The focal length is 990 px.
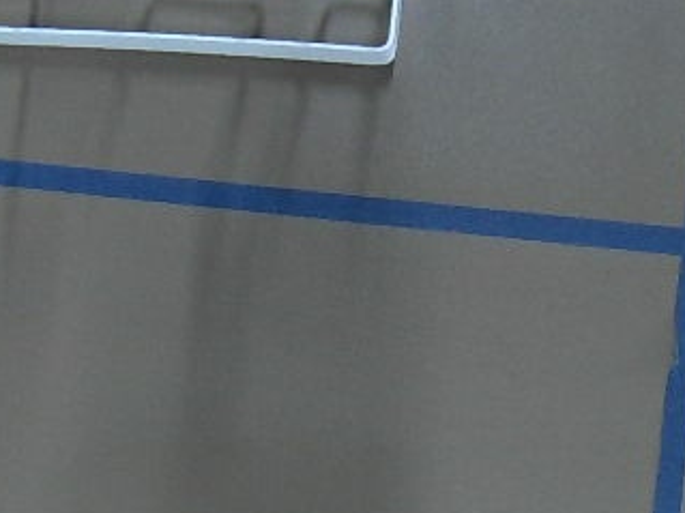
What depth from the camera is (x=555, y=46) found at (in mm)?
365

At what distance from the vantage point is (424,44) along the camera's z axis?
1.217 feet

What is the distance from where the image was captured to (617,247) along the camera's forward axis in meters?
0.353

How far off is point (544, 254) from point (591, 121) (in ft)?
0.167

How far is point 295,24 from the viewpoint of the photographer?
0.378m

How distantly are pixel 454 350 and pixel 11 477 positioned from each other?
0.559ft

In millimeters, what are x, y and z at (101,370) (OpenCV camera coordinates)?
(-89, 42, 370)

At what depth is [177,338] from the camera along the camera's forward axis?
368 mm

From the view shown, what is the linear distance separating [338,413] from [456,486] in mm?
50

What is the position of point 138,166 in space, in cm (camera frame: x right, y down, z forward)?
(-7.6, -3.3, 37.8)

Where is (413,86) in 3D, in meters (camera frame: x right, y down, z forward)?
(0.026, -0.062, 0.370)

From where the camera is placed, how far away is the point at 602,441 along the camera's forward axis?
344 millimetres

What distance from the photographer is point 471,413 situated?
35.1 centimetres

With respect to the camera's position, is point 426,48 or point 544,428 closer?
point 544,428

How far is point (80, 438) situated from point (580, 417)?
18.3 cm

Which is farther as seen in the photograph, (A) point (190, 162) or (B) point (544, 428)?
(A) point (190, 162)

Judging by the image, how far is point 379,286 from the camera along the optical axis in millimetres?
362

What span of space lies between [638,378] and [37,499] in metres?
0.224

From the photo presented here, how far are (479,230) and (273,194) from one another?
7.7 cm

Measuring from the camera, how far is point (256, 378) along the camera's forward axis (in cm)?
36.2

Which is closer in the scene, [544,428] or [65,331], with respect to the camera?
[544,428]
